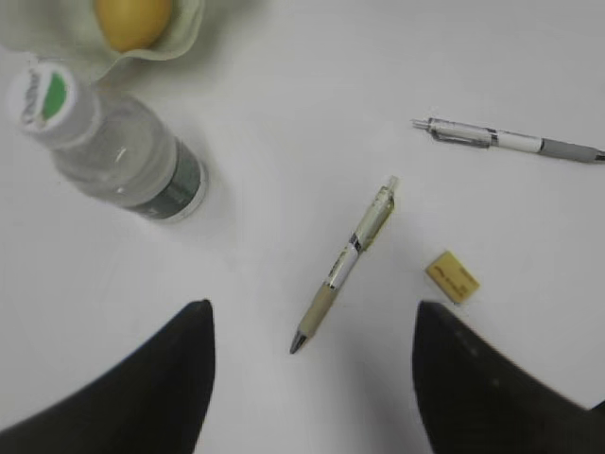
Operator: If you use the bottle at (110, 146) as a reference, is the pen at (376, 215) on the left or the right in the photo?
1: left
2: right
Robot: 2
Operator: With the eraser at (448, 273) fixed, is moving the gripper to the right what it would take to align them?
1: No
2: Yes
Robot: 2
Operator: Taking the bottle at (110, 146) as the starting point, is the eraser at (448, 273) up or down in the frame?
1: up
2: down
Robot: 2
